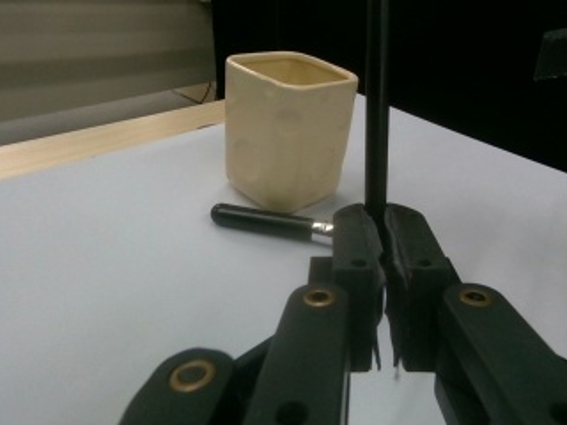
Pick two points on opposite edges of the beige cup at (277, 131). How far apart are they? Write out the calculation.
True span ≈ 9.6 cm
Opposite edges: (225, 131), (348, 131)
Span in pixels = 348 - 225 = 123 px
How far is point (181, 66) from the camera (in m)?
1.568
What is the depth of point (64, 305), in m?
0.214
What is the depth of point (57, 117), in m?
1.313
